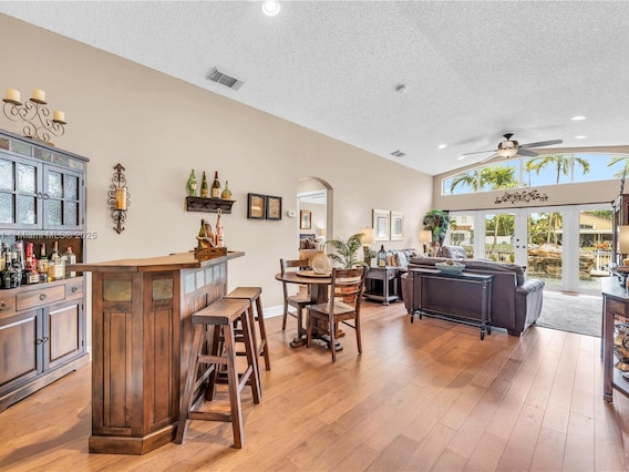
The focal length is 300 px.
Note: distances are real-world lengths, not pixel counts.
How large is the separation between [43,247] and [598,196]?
944 centimetres

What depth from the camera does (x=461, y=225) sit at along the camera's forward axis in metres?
8.62

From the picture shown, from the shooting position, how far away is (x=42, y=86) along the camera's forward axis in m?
2.71

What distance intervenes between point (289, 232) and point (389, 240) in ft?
10.4

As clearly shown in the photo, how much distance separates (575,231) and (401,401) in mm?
7150

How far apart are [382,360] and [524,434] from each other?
4.22 ft

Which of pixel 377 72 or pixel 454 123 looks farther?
pixel 454 123

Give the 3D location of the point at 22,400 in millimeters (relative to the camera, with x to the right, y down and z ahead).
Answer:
(-2201, 1240, 2221)

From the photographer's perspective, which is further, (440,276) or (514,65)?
(440,276)

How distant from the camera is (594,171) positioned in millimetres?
6759

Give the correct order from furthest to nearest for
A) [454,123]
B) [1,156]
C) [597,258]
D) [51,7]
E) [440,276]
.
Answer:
[597,258]
[454,123]
[440,276]
[51,7]
[1,156]

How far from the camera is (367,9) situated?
8.77ft

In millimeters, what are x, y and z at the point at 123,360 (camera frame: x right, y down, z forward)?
(-1113, 725, 1725)

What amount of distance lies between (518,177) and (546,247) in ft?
5.99

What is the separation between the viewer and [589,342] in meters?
3.60

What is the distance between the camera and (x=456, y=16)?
273cm

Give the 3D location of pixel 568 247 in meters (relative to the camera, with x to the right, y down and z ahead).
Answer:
(5.83, 0.27, 7.02)

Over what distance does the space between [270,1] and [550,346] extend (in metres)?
4.55

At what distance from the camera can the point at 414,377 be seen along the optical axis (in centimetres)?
270

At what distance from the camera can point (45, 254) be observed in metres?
2.60

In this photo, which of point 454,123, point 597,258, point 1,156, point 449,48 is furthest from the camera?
point 597,258

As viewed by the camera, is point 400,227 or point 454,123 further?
point 400,227

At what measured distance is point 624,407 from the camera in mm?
2268
